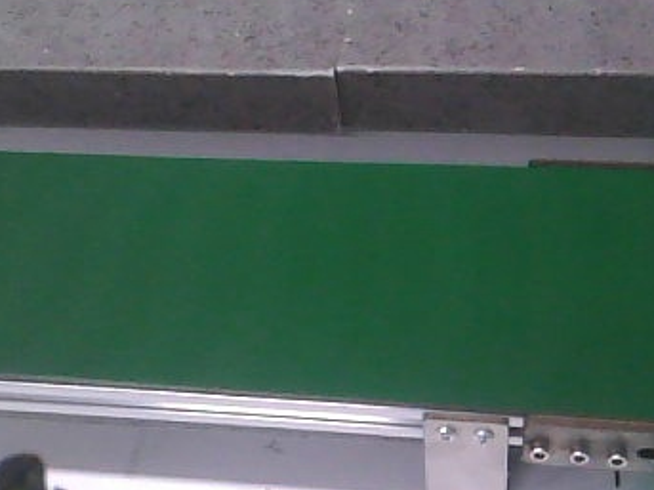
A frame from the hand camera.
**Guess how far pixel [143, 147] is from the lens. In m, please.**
0.551 metres

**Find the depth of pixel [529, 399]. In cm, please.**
36.2 centimetres

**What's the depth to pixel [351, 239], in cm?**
43.5 centimetres

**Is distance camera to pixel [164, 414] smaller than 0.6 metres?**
Yes

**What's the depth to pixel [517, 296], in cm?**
40.1 centimetres

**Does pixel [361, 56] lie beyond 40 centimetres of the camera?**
Yes

